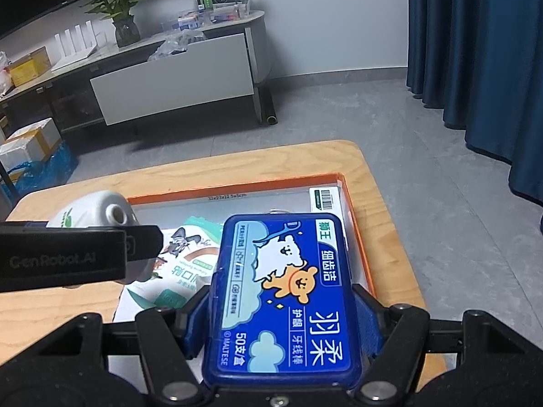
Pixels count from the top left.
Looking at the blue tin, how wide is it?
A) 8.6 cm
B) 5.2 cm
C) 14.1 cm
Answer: B
